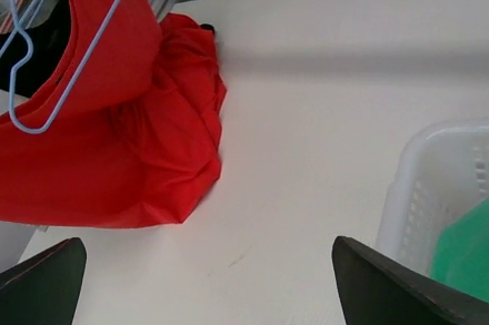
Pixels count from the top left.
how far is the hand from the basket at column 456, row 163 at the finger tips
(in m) around 0.313m
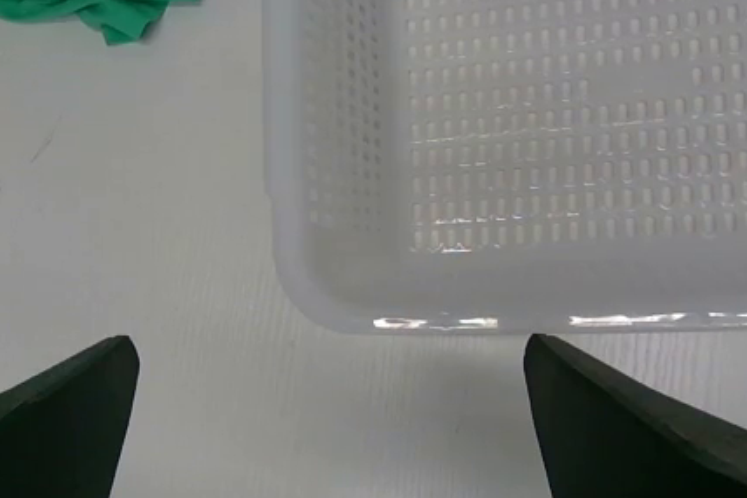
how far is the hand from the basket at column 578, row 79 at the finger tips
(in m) around 0.291m
